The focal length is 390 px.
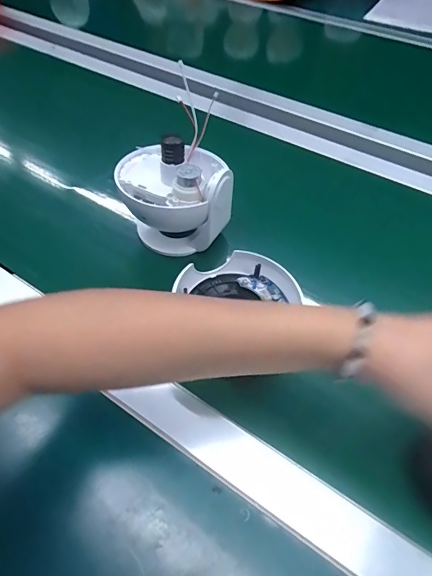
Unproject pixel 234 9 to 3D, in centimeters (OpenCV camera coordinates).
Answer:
(5.3, -82.4, 114.6)

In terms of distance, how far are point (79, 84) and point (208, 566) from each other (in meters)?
0.990

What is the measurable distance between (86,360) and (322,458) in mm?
256

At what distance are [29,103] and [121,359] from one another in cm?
90.3

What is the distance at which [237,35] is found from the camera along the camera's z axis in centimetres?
121.0

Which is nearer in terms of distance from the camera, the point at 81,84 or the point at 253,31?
the point at 81,84

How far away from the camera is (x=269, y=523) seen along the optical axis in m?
0.274

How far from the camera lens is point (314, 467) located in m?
0.365

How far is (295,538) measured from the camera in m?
0.268

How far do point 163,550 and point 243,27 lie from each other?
1.357m

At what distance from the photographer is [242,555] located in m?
0.262

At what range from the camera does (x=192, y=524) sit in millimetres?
272

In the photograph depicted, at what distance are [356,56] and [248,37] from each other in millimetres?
344

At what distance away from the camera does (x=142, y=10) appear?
143.1cm

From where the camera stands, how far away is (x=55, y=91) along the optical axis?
907 millimetres

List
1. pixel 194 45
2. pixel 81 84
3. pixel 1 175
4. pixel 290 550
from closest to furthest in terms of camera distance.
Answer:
pixel 290 550 → pixel 1 175 → pixel 81 84 → pixel 194 45

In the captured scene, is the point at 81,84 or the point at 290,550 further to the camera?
the point at 81,84

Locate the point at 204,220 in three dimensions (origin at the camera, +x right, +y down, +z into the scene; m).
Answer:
(-0.012, -0.069, 0.394)

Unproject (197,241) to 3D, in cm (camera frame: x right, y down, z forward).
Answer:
(-2.0, -5.1, 42.1)

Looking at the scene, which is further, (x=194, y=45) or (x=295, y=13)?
(x=194, y=45)

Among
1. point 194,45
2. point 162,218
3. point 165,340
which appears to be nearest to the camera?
point 165,340

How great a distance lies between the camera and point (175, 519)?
0.274 metres

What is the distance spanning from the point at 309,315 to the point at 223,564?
0.185 m
